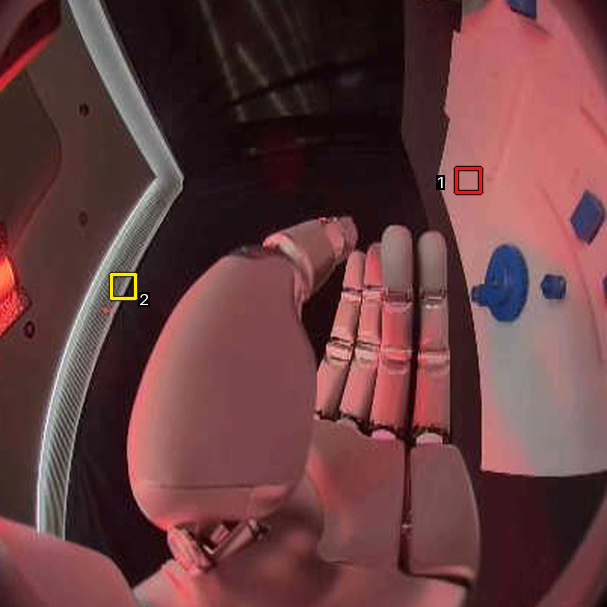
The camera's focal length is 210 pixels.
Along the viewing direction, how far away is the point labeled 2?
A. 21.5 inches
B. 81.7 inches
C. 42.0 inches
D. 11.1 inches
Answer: C
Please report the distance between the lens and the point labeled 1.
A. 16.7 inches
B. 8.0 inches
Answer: B
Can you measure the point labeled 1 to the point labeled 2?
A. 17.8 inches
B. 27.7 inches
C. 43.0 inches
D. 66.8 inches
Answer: D
